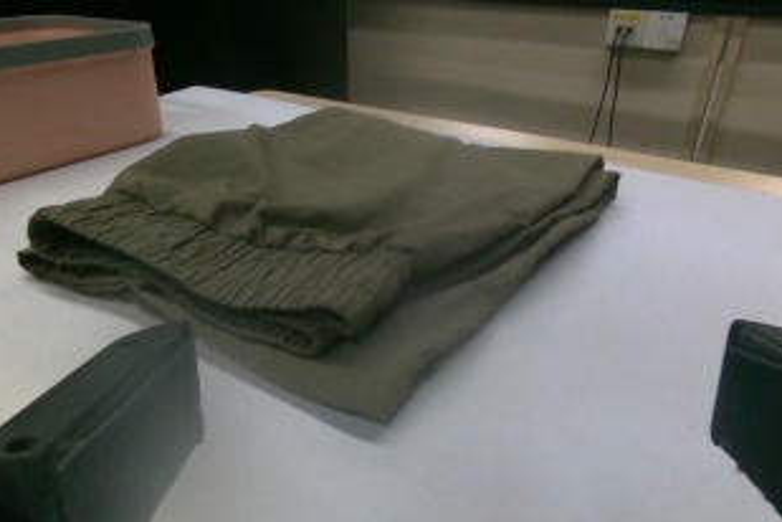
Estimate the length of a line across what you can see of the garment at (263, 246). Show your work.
Actual span ≈ 22.6 cm
Endpoints: (55, 207), (510, 292)
Apparent span = √((510 − 55)² + (292 − 207)²) = 463 px
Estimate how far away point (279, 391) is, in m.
0.216
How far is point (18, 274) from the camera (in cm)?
29.3
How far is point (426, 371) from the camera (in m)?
0.224
